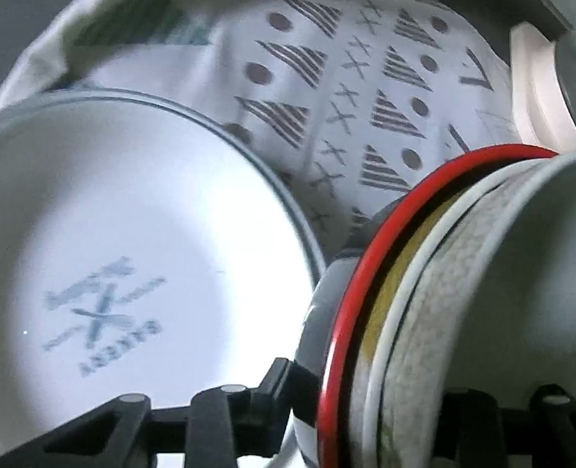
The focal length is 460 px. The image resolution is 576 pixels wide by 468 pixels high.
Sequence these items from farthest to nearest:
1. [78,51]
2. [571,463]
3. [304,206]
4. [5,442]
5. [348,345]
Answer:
[304,206] > [78,51] > [5,442] > [348,345] > [571,463]

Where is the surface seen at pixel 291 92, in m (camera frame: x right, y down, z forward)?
(0.001, -0.083, 0.266)

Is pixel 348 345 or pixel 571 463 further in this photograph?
pixel 348 345

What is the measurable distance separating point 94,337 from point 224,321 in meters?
0.06

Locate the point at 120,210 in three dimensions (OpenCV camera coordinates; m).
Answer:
(-0.077, -0.011, 0.203)

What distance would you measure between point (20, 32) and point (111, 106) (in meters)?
0.09

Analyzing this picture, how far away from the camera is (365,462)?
3.71 inches

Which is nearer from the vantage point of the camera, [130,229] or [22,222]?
[22,222]

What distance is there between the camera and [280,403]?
10.8 centimetres

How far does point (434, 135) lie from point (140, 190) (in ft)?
0.70

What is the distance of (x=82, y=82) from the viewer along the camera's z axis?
0.686 ft

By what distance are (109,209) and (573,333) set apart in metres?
0.21

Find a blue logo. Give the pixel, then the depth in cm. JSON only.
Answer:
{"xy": [92, 279], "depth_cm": 19.5}

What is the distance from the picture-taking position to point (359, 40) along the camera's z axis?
0.30 meters

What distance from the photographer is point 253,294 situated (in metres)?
0.22

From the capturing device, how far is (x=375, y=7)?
0.32 metres

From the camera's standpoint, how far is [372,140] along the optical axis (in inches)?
11.47

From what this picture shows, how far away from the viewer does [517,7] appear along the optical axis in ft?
1.29
